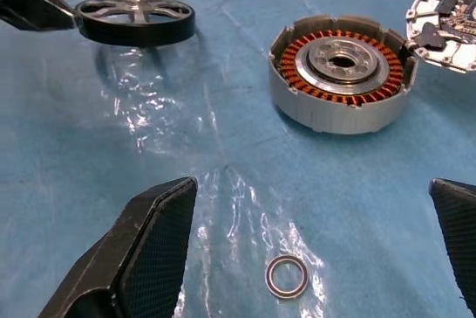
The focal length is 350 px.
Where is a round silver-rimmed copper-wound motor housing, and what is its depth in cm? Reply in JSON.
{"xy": [342, 72], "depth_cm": 20.9}
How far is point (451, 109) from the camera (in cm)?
23.1
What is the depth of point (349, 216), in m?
0.181
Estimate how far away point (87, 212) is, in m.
0.181
